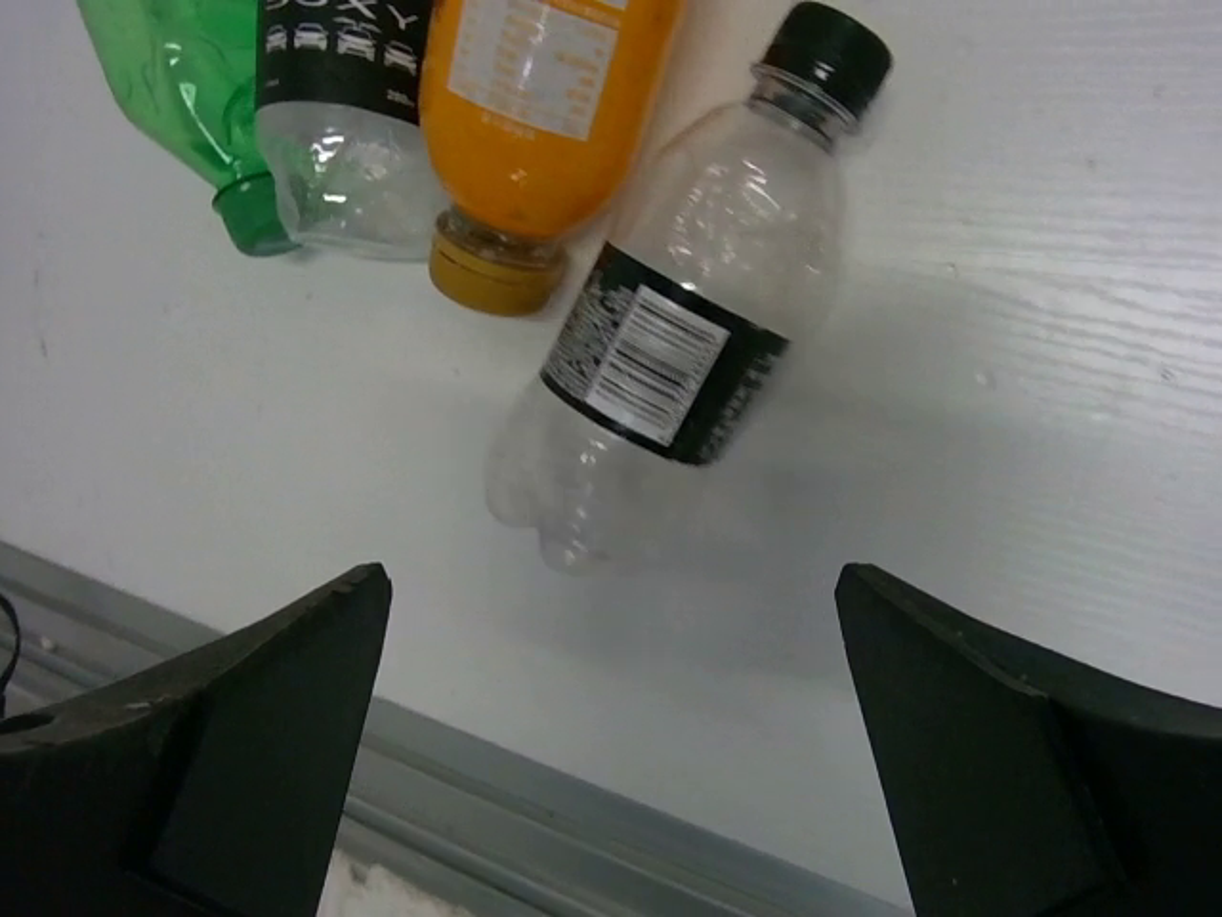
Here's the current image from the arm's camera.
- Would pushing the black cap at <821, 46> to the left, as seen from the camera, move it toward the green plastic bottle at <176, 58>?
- Yes
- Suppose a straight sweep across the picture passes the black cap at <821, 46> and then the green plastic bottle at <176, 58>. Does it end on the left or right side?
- Left
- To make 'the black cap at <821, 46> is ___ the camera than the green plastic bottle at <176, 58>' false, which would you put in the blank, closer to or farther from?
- Farther from
